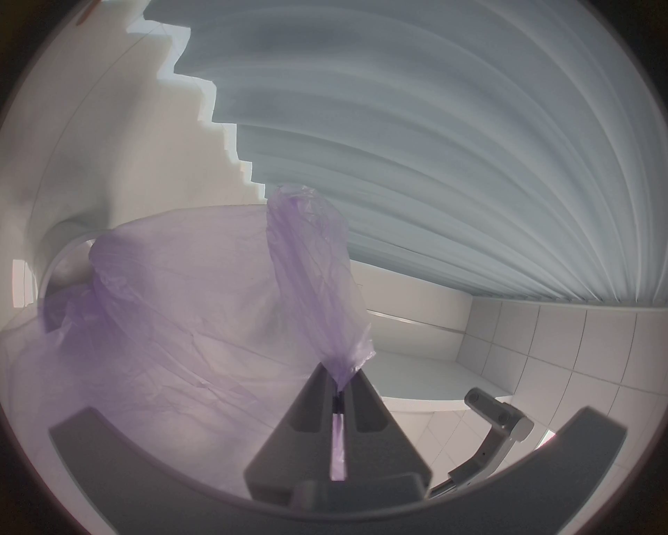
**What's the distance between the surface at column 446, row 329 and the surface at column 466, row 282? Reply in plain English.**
distance from the surface at column 446, row 329 to the surface at column 466, row 282 is roughly 42.3 in

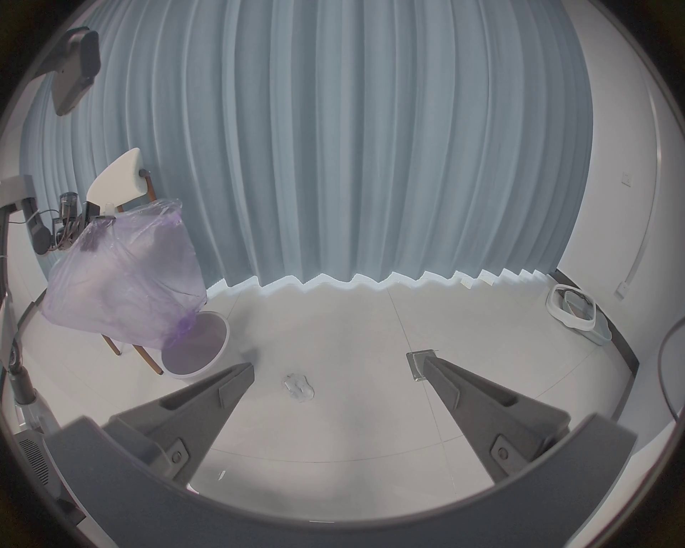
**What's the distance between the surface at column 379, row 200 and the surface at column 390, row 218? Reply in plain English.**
distance from the surface at column 379, row 200 to the surface at column 390, row 218 is roughly 3.5 in

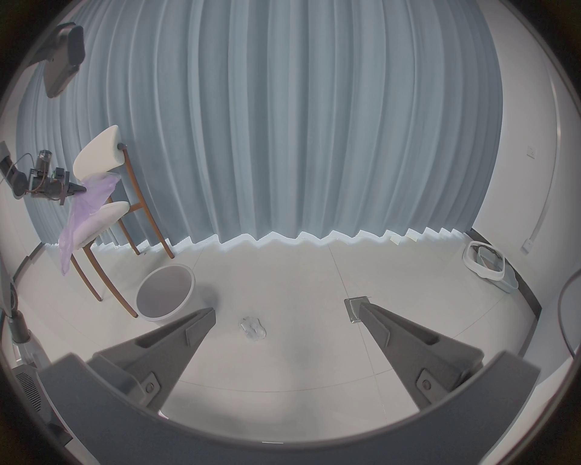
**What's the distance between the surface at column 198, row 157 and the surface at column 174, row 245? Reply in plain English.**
distance from the surface at column 198, row 157 to the surface at column 174, row 245 is roughly 23.4 in

